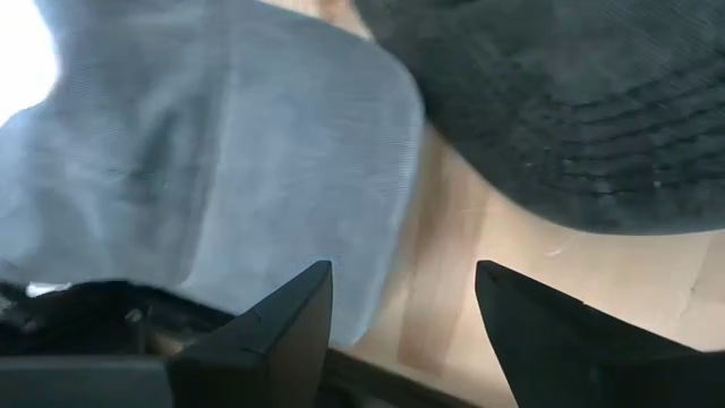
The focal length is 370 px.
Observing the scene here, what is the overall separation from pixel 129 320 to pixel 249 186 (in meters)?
0.138

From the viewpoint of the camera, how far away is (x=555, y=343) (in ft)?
0.222

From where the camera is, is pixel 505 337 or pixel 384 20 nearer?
pixel 505 337

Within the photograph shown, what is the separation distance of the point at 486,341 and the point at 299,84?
12.4 centimetres

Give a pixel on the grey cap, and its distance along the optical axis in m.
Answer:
(204, 159), 0.126 m

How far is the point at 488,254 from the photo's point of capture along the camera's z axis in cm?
14.6

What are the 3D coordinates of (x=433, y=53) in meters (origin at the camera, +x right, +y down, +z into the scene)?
(0.022, -0.049, 0.117)

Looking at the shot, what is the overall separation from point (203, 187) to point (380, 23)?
8.3 cm

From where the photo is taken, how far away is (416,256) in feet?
0.531

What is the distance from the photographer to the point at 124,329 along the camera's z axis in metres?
0.196

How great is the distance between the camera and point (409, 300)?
0.167m

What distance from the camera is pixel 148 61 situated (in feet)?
0.390

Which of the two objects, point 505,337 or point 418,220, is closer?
point 505,337

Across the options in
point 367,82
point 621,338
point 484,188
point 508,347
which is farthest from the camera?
point 484,188

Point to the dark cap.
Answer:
(566, 102)

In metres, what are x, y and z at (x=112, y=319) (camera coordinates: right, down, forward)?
(-0.135, 0.060, 0.194)

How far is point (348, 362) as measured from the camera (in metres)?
0.175

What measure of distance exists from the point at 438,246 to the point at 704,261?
8.6 cm

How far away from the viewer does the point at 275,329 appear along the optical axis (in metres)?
0.066
